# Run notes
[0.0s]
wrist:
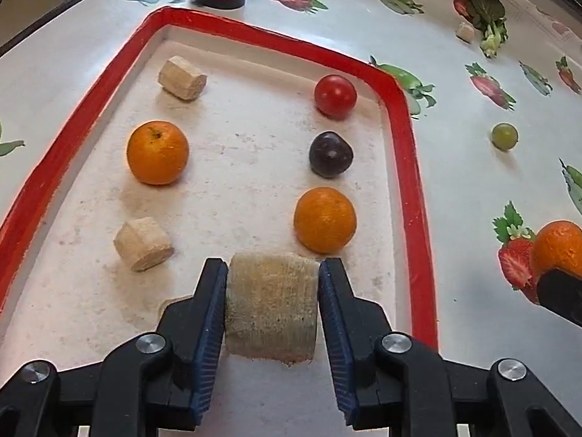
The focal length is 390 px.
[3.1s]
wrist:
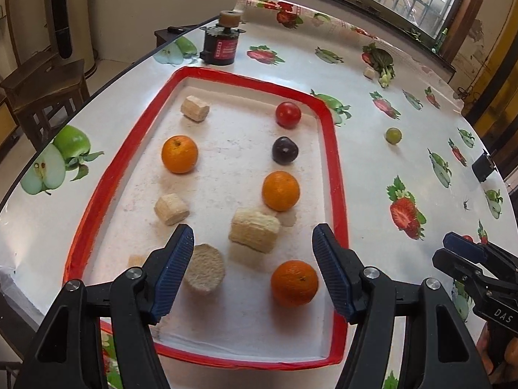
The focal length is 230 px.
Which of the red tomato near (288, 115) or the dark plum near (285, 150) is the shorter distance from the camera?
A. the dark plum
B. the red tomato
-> A.
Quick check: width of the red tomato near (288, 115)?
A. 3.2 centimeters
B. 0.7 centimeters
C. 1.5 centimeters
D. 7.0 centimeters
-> A.
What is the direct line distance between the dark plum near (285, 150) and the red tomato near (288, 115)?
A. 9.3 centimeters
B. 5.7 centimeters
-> B.
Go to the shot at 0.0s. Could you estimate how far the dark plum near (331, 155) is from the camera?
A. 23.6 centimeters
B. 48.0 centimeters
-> A.
